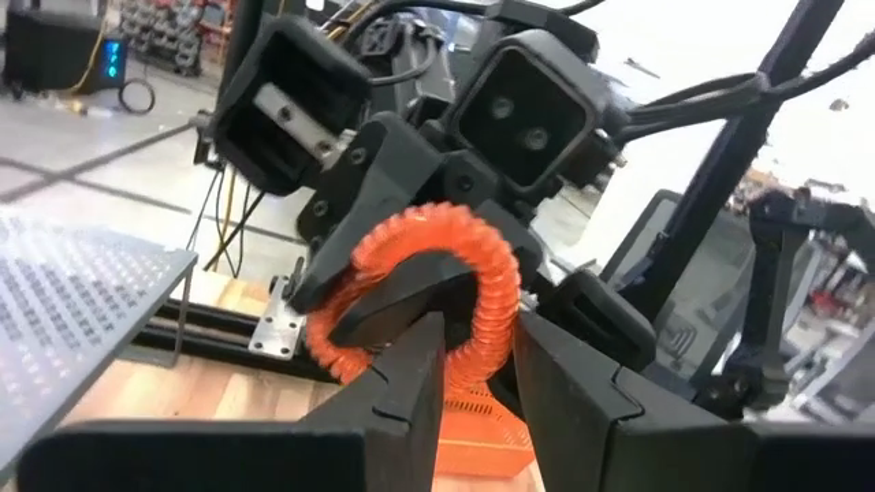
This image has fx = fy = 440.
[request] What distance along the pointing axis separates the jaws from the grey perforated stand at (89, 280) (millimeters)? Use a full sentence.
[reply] Projected onto the approach axis, the distance from the fingertips to the grey perforated stand at (89, 280) comes to 214 millimeters.
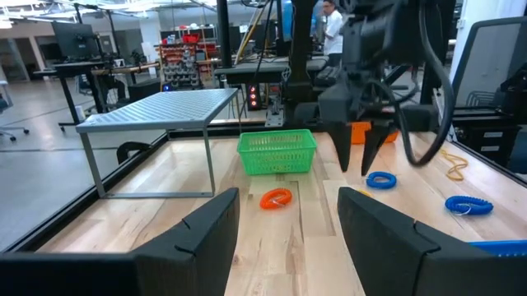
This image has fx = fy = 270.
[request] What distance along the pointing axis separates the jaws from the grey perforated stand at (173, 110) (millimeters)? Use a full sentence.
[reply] Projected onto the approach axis, the distance from the fingertips to the grey perforated stand at (173, 110) comes to 377 millimeters.
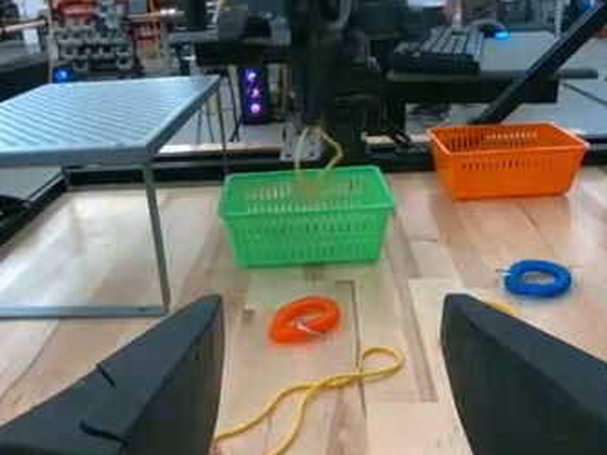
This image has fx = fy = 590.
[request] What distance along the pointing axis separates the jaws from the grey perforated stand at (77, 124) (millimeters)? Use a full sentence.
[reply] Projected onto the approach axis, the distance from the fingertips to the grey perforated stand at (77, 124) comes to 377 millimeters.
